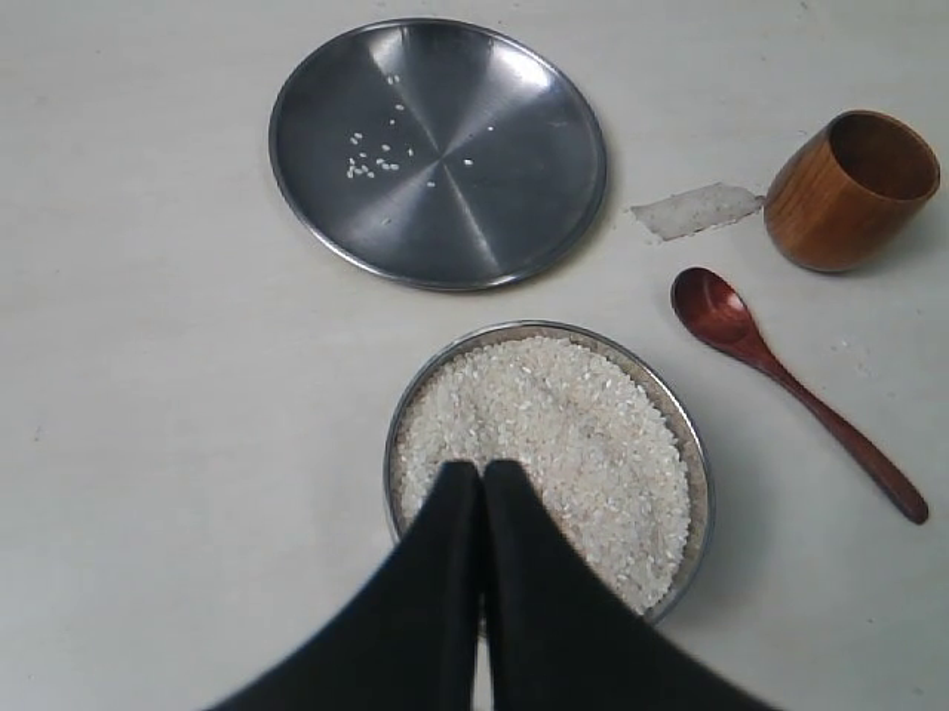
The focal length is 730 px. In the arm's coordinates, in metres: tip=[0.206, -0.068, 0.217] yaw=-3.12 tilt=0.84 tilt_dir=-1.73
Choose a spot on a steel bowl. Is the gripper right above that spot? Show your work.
Steel bowl: at (668, 403)
Going straight down, the gripper lands at: (369, 622)
Error right in the image ≈ 0.122 m
Error up in the image ≈ 0.088 m
Image right, in the arm's axes = (cos(yaw), sin(yaw)) = (cos(-3.12), sin(-3.12)) = (-1.000, -0.022)
Image up, in the arm's axes = (-sin(yaw), cos(yaw)) = (0.022, -1.000)
Move = error right × image right + error up × image up = 0.122 × (-1.000, -0.022) + 0.088 × (0.022, -1.000) = (-0.120, -0.091) m
New position = tip + move = (0.206, -0.068) + (-0.120, -0.091) = (0.086, -0.159) m
Distance to move = √((-0.120)² + (-0.091)²) = 0.151 m
Lined up (within 0.02 m)? 0.151 ≥ 0.02, so no
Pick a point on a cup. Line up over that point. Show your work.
Cup: at (854, 184)
Going straight down, the gripper lands at: (369, 622)
Error right in the image ≈ 0.237 m
Error up in the image ≈ 0.216 m
Image right, in the arm's axes = (cos(yaw), sin(yaw)) = (cos(-3.12), sin(-3.12)) = (-1.000, -0.022)
Image up, in the arm's axes = (-sin(yaw), cos(yaw)) = (0.022, -1.000)
Move = error right × image right + error up × image up = 0.237 × (-1.000, -0.022) + 0.216 × (0.022, -1.000) = (-0.232, -0.221) m
New position = tip + move = (0.206, -0.068) + (-0.232, -0.221) = (-0.026, -0.289) m
Distance to move = √((-0.232)² + (-0.221)²) = 0.320 m
Lined up before the move (within 0.02 m)? 0.320 ≥ 0.02, so no
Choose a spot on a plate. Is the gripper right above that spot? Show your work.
Plate: at (439, 154)
Going straight down, the gripper lands at: (369, 622)
Error right in the image ≈ 0.025 m
Error up in the image ≈ 0.267 m
Image right, in the arm's axes = (cos(yaw), sin(yaw)) = (cos(-3.12), sin(-3.12)) = (-1.000, -0.022)
Image up, in the arm's axes = (-sin(yaw), cos(yaw)) = (0.022, -1.000)
Move = error right × image right + error up × image up = 0.025 × (-1.000, -0.022) + 0.267 × (0.022, -1.000) = (-0.019, -0.268) m
New position = tip + move = (0.206, -0.068) + (-0.019, -0.268) = (0.187, -0.336) m
Distance to move = √((-0.019)² + (-0.268)²) = 0.269 m
Lined up (within 0.02 m)? 0.269 ≥ 0.02, so no
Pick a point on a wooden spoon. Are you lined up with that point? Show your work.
Wooden spoon: at (709, 307)
Going straight down, the gripper lands at: (369, 622)
Error right in the image ≈ 0.184 m
Error up in the image ≈ 0.172 m
Image right, in the arm's axes = (cos(yaw), sin(yaw)) = (cos(-3.12), sin(-3.12)) = (-1.000, -0.022)
Image up, in the arm's axes = (-sin(yaw), cos(yaw)) = (0.022, -1.000)
Move = error right × image right + error up × image up = 0.184 × (-1.000, -0.022) + 0.172 × (0.022, -1.000) = (-0.180, -0.176) m
New position = tip + move = (0.206, -0.068) + (-0.180, -0.176) = (0.026, -0.244) m
Distance to move = √((-0.180)² + (-0.176)²) = 0.252 m
Lined up (within 0.02 m)? 0.252 ≥ 0.02, so no
